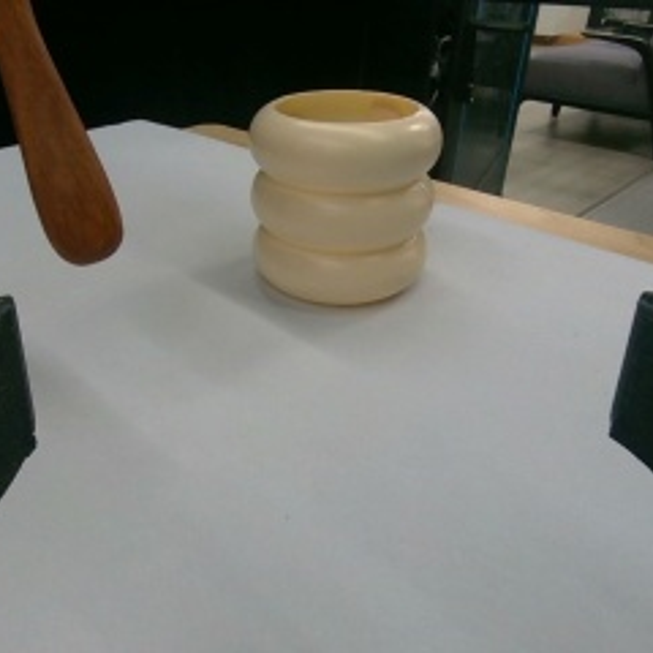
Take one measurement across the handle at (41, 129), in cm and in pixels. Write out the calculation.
Real span ≈ 2.3 cm
Endpoints: (18, 137), (78, 117)
Span in pixels = √((78 - 18)² + (137 - 117)²) = 63 px
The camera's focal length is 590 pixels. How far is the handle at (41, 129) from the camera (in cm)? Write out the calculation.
Distance from the camera = focal length · real span / span in pixels = 590 · 2.3 / 63 = 21.5 cm
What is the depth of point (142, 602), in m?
0.183
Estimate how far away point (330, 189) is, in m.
0.293
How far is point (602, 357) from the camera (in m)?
0.289
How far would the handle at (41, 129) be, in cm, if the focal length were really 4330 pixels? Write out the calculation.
Distance from the camera = focal length · real span / span in pixels = 4330 · 2.3 / 63 = 158.1 cm
